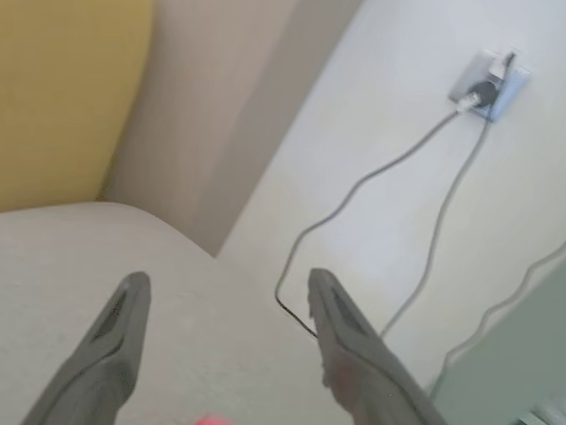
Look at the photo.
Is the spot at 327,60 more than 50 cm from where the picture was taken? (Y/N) Y
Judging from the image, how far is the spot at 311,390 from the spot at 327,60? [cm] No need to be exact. 59 cm
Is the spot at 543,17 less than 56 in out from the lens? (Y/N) Y
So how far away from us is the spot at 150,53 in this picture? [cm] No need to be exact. 62 cm
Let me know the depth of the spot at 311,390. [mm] 449 mm
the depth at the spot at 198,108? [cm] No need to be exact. 62 cm
